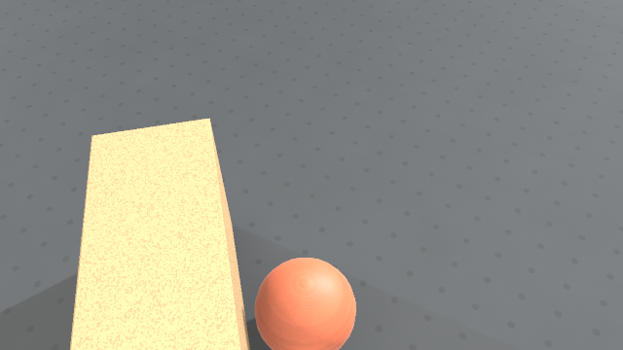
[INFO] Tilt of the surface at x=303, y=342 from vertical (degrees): 26
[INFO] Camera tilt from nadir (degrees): 42
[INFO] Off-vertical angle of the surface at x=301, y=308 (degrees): 64
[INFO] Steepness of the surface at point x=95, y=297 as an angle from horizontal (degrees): 0
